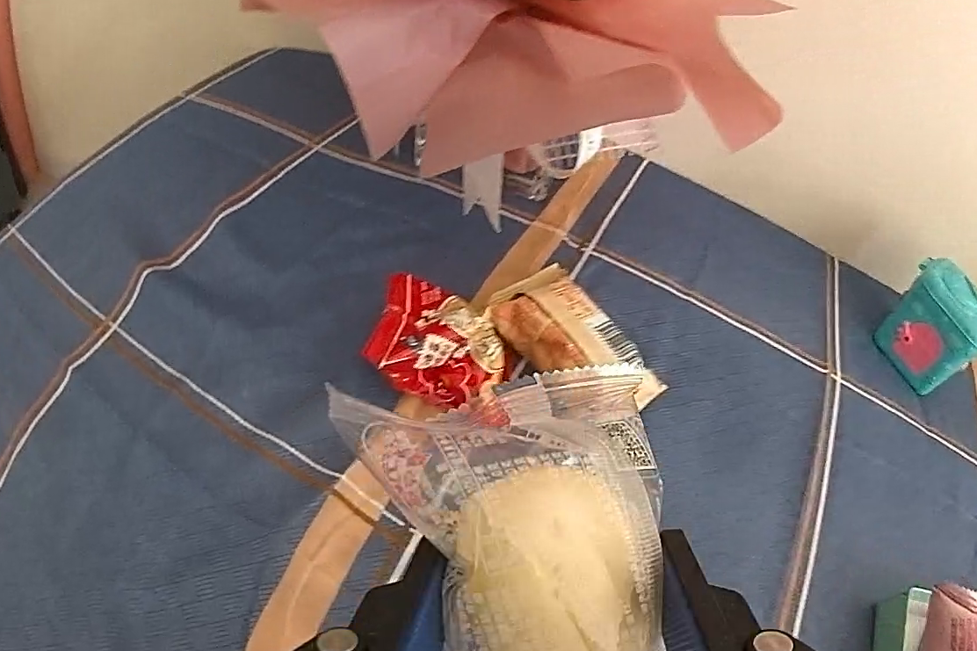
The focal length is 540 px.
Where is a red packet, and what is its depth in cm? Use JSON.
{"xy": [429, 344], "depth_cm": 23.8}
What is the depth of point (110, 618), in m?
0.172
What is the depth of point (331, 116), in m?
0.398
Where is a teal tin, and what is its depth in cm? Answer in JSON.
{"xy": [941, 324], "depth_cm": 33.3}
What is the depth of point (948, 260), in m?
0.351
